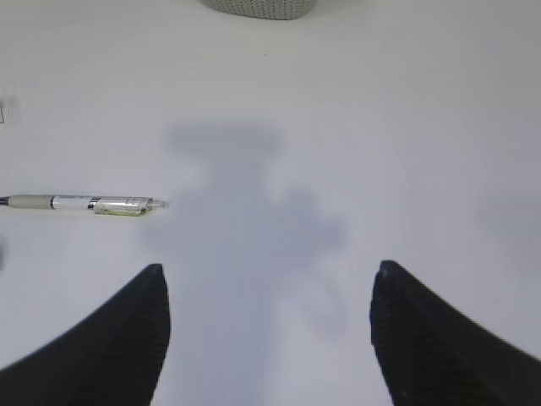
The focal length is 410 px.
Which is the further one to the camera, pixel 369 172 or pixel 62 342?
pixel 369 172

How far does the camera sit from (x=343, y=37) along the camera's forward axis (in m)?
0.41

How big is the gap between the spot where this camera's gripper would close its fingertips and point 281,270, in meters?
0.23

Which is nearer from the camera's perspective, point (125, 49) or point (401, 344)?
point (401, 344)

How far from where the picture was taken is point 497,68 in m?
0.39

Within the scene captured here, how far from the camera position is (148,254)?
35.3cm

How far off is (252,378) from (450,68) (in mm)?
323

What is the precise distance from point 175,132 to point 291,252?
0.15 meters

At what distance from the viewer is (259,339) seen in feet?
1.08

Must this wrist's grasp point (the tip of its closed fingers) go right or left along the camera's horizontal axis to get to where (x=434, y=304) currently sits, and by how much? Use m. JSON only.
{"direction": "right", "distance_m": 0.037}

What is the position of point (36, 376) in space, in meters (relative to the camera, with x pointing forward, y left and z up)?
(0.067, 0.038, -0.030)

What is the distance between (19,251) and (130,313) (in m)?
0.33

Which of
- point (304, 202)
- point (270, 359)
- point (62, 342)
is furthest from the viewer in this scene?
point (304, 202)

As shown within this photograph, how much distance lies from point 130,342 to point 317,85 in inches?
13.26

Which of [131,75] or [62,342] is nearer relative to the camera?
[62,342]

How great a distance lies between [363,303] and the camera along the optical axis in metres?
0.33

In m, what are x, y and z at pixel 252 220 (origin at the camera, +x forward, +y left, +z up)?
(0.357, 0.017, -0.029)

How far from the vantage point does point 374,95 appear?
386 millimetres

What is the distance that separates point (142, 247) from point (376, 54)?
0.916 feet

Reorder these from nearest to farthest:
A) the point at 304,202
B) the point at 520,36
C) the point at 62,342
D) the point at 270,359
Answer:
the point at 62,342 < the point at 270,359 < the point at 304,202 < the point at 520,36

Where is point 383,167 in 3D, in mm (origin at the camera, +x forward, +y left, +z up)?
(365, -98, 17)

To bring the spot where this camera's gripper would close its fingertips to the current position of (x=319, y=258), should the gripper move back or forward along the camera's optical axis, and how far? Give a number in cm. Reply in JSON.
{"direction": "forward", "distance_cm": 22.3}

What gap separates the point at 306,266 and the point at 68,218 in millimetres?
211

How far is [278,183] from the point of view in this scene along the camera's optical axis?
365mm

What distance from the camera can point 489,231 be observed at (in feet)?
1.13

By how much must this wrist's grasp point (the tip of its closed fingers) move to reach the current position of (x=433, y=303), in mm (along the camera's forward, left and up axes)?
(-29, -37, 0)

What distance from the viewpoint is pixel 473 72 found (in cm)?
38.8
